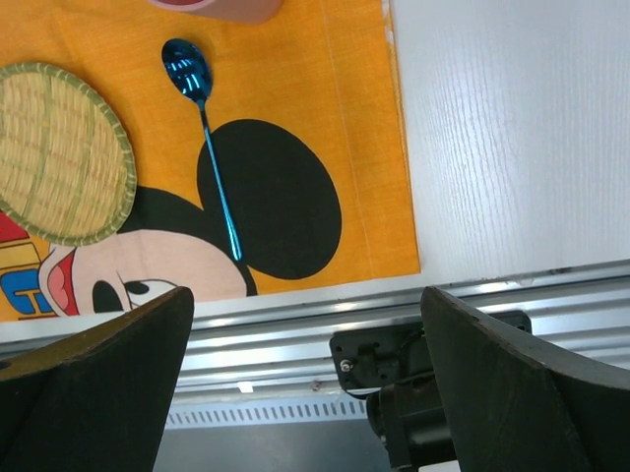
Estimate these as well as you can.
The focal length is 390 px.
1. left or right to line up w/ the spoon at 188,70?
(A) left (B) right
(A) left
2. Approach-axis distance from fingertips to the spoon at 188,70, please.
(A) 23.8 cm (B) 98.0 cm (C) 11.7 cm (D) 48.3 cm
(A) 23.8 cm
